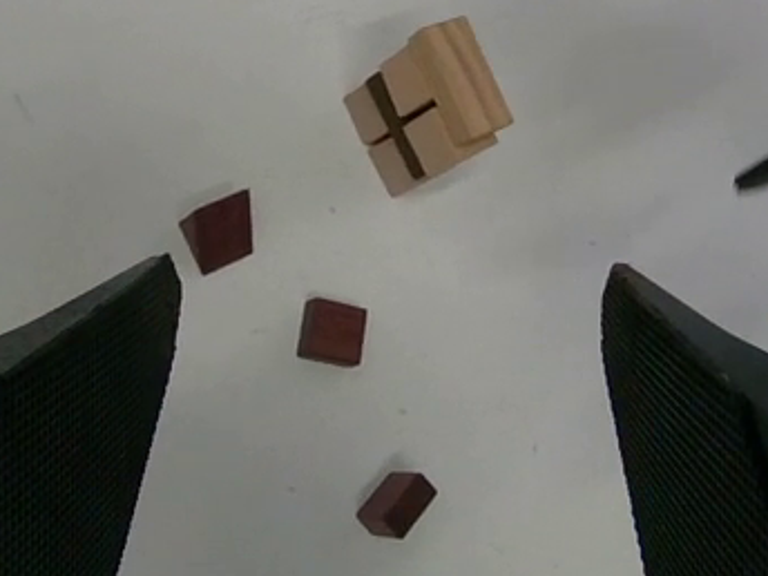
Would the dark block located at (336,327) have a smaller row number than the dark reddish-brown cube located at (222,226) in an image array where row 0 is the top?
No.
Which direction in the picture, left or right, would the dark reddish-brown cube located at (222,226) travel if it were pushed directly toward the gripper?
Right.
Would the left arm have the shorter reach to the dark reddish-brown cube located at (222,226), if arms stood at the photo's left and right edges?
Yes.
